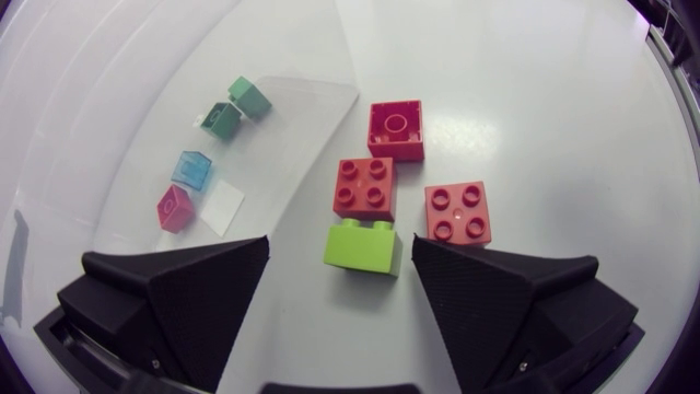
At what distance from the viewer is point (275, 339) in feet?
0.426

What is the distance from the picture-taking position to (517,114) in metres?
0.135

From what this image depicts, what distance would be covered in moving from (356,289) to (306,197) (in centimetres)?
6.9

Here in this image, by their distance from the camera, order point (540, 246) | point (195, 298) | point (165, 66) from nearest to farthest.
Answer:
point (195, 298)
point (540, 246)
point (165, 66)

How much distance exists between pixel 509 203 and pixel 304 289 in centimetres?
13.1

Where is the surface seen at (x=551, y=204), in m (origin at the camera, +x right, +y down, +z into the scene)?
(0.124, 0.015, 0.106)

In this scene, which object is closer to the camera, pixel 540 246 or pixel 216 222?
pixel 540 246

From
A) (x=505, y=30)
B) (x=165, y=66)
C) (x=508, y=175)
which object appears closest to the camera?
(x=508, y=175)

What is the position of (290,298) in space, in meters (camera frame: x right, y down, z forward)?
(-0.031, 0.074, 0.139)

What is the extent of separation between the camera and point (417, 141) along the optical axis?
12.8 centimetres

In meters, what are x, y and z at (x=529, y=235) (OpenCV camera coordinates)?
(0.105, 0.032, 0.105)

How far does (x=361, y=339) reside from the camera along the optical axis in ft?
0.378

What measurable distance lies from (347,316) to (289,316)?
3.8 centimetres

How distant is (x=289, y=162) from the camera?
0.184 metres

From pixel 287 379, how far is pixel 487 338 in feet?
0.426

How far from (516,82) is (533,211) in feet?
0.334

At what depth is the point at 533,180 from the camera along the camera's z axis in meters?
0.116

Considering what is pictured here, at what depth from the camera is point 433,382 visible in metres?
0.091

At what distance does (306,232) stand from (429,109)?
11.8cm

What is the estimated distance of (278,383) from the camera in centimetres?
11.5

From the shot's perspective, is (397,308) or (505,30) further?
(505,30)

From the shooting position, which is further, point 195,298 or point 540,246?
point 540,246

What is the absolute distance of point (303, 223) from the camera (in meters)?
0.158
